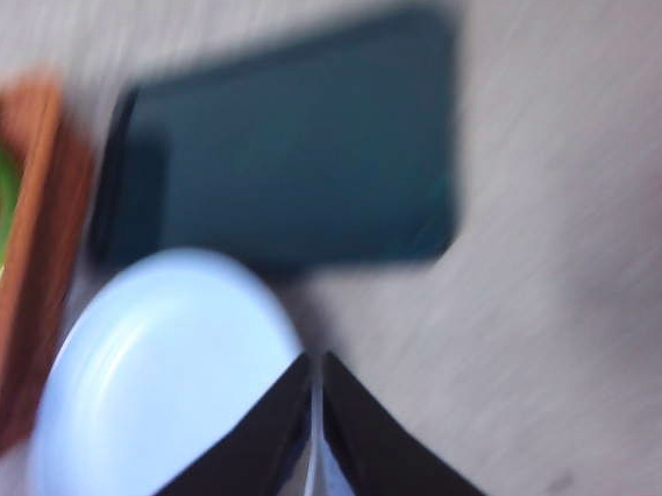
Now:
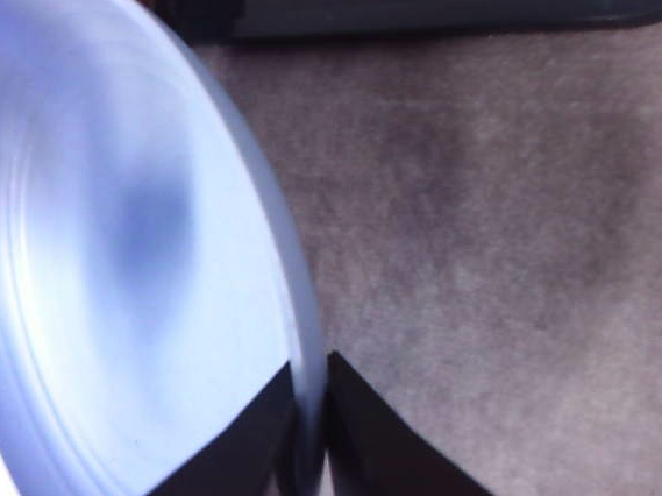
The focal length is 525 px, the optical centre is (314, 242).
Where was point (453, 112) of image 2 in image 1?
[313, 321]
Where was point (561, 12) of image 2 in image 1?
[371, 255]
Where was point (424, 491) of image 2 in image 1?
on the gripper
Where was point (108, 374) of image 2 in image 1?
out of view
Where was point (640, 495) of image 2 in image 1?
out of view
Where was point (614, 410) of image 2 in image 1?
out of view
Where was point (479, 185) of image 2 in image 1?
hidden
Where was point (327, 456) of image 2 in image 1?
on the gripper
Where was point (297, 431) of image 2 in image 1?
on the gripper
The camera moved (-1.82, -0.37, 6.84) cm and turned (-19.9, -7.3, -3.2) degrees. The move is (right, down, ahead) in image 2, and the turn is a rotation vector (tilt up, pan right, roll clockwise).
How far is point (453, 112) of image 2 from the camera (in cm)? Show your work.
Match in image 1: (313, 321)
Lens distortion: small
Without the rotation = (313, 321) rotated by (19.9, 7.3, 3.2) degrees = (382, 138)
Shift in x = 382 - 453 = -71 px
Pixels from centre = 382 - 314 = 68 px
Depth = (focal length * move right - pixels from centre * move ahead) / shift = (525 * (-1.82) - 68 * 6.84) / (-71) = (-955.5 - 465.12) / (-71) = -1420.62 / (-71) = 20.0 cm
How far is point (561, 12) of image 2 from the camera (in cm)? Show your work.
Match in image 1: (371, 255)
Lens distortion: small
Without the rotation = (371, 255) rotated by (19.9, 7.3, 3.2) degrees = (450, 70)
Shift in x = 450 - 561 = -111 px
Pixels from centre = 450 - 314 = 136 px
Depth = (focal length * move right - pixels from centre * move ahead) / shift = (525 * (-1.82) - 136 * 6.84) / (-111) = (-955.5 - 930.24) / (-111) = -1885.74 / (-111) = 17.0 cm
